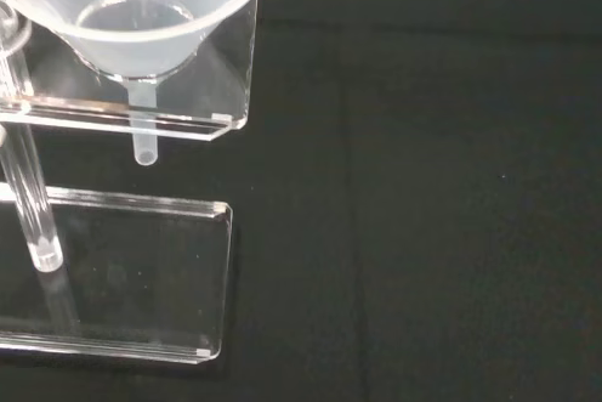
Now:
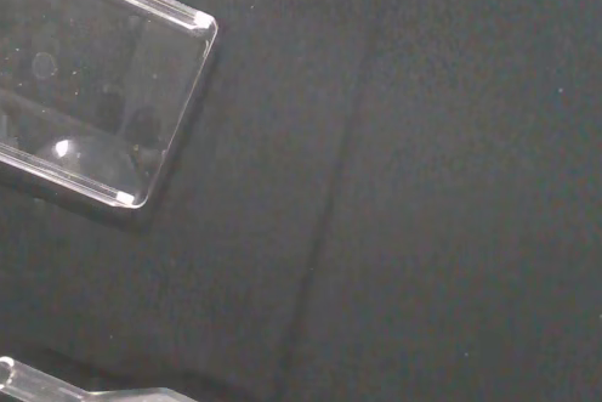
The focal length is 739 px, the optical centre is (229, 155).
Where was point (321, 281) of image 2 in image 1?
[374, 373]
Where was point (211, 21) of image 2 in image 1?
[226, 206]
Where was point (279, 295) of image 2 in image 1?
[346, 394]
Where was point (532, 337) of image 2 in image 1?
[556, 367]
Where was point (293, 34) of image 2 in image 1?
[287, 197]
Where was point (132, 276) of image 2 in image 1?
out of view
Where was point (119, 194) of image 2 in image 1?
[198, 351]
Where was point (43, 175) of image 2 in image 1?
[134, 356]
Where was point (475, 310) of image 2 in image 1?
[503, 360]
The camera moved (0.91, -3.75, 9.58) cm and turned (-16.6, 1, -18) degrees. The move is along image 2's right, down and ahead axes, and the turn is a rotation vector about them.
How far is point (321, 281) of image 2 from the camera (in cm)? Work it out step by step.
In image 1: (374, 373)
Lens distortion: small
Without the rotation = (374, 373) rotated by (16.6, -1, 18) degrees = (316, 186)
Disparity in y = 186 - 281 = -95 px
Pixels from centre = 186 - 155 = 31 px
Depth = (focal length × move down - pixels from centre × move ahead) / disparity = (739 × (-3.75) - 31 × 9.58) / (-95) = (-2771.25 - 296.98) / (-95) = -3068.23 / (-95) = 32.3 cm
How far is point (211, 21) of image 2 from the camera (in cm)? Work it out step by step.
In image 1: (226, 206)
Lens distortion: small
Without the rotation = (226, 206) rotated by (16.6, -1, 18) degrees = (231, -13)
Disparity in y = -13 - 21 = -34 px
Pixels from centre = -13 - 155 = -168 px
Depth = (focal length × move down - pixels from centre × move ahead) / disparity = (739 × (-3.75) - (-168) × 9.58) / (-34) = (-2771.25 - (-1609.44)) / (-34) = -1161.81 / (-34) = 34.2 cm
